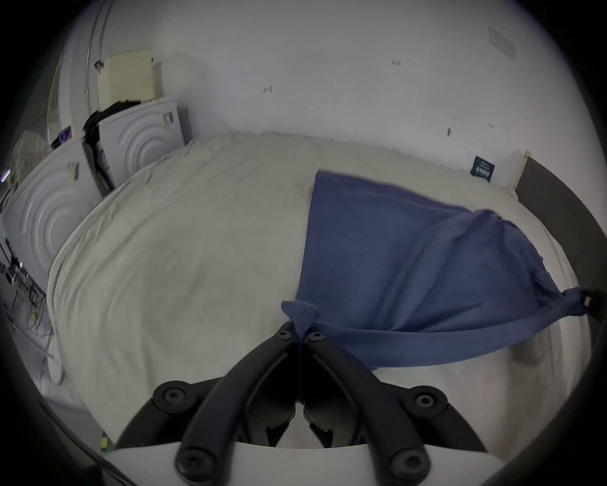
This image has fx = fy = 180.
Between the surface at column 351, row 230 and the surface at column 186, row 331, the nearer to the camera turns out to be the surface at column 186, row 331.
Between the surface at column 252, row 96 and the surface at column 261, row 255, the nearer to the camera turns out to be the surface at column 261, row 255.
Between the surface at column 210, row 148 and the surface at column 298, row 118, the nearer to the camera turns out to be the surface at column 210, row 148.
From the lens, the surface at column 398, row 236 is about 22 cm away.
